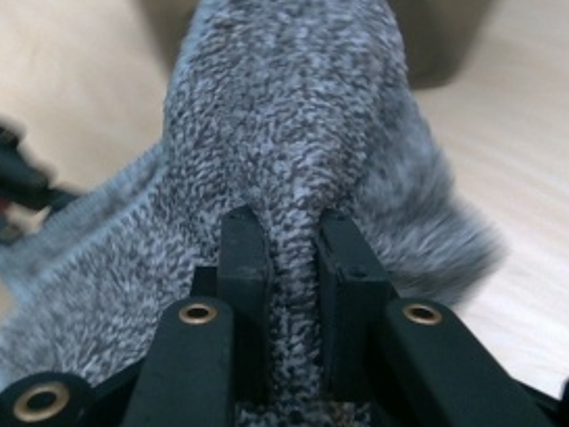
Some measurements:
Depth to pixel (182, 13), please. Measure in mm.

243 millimetres, roughly.

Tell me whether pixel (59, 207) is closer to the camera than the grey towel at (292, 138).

no

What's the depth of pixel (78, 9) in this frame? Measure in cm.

Roughly 35.2 centimetres from the viewpoint.

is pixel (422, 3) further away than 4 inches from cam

yes

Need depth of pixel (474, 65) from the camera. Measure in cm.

I'd say 30.5 centimetres.

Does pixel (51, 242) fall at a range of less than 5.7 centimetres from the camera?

no

